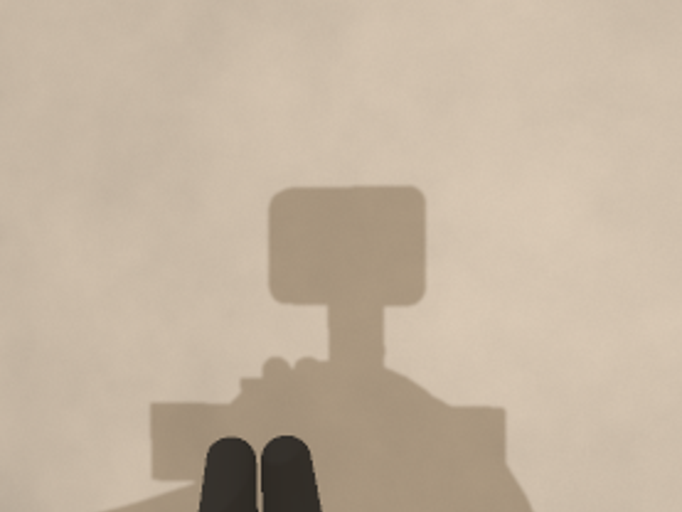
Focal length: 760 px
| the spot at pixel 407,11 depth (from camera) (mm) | 271 |
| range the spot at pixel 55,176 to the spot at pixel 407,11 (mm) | 148 |
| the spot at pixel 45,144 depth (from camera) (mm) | 293 |
